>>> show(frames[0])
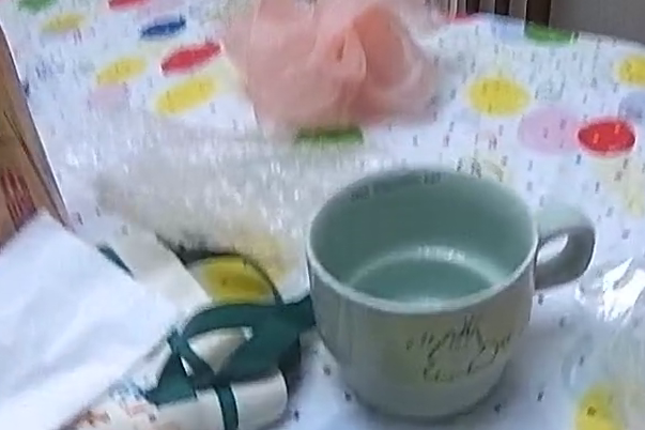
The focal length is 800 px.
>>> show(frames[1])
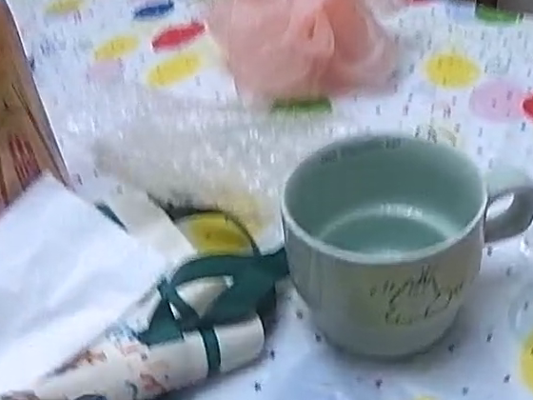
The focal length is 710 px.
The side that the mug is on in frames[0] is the right.
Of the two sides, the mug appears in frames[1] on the right.
